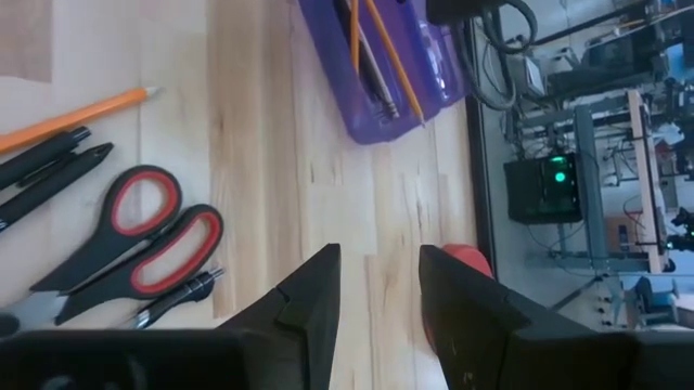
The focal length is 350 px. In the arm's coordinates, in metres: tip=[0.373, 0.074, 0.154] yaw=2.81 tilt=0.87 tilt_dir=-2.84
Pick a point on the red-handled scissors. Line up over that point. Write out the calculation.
Red-handled scissors: at (106, 243)
Going straight down, the gripper lands at: (186, 243)
Offset right in the picture ≈ -0.046 m
Offset up in the picture ≈ 0.001 m
Picture right, in the arm's axes = (cos(yaw), sin(yaw)) = (cos(2.81), sin(2.81)) = (-0.946, 0.326)
Picture up, in the arm's axes = (-sin(yaw), cos(yaw)) = (-0.326, -0.946)
Move = offset right × picture right + offset up × picture up = -0.046 × (-0.946, 0.326) + 0.001 × (-0.326, -0.946) = (0.043, -0.016) m
Goal = tip + move = (0.373, 0.074) + (0.043, -0.016) = (0.416, 0.058) m
Length of the move = √(0.043² + (-0.016)²) = 0.046 m
Lined up to begin with (within 0.02 m)? 0.046 ≥ 0.02, so no
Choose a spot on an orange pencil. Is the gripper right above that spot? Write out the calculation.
Orange pencil: at (82, 114)
Going straight down, the gripper lands at: (186, 243)
Offset right in the picture ≈ -0.061 m
Offset up in the picture ≈ 0.074 m
Picture right, in the arm's axes = (cos(yaw), sin(yaw)) = (cos(2.81), sin(2.81)) = (-0.946, 0.326)
Picture up, in the arm's axes = (-sin(yaw), cos(yaw)) = (-0.326, -0.946)
Move = offset right × picture right + offset up × picture up = -0.061 × (-0.946, 0.326) + 0.074 × (-0.326, -0.946) = (0.034, -0.090) m
Goal = tip + move = (0.373, 0.074) + (0.034, -0.090) = (0.407, -0.016) m
Length of the move = √(0.034² + (-0.090)²) = 0.096 m
Lined up (within 0.02 m)? 0.096 ≥ 0.02, so no
